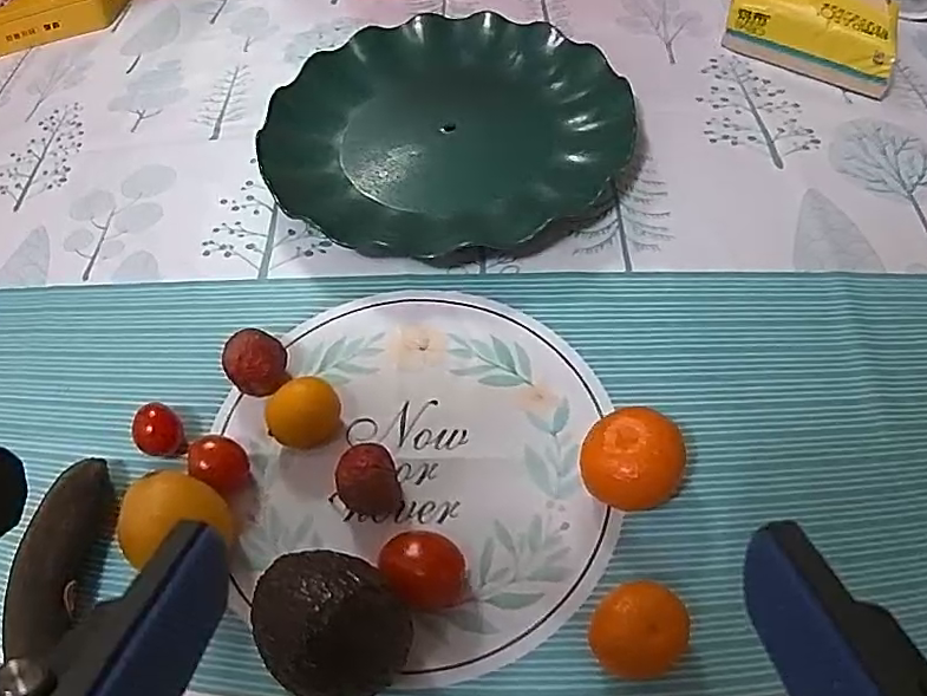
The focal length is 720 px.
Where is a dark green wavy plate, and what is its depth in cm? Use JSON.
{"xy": [431, 135], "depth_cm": 45.5}
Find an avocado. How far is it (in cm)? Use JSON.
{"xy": [333, 631], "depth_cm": 23.5}
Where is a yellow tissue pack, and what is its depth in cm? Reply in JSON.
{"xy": [811, 7], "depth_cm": 45.9}
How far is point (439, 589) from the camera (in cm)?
27.6
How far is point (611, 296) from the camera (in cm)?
38.2
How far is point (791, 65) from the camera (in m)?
0.495
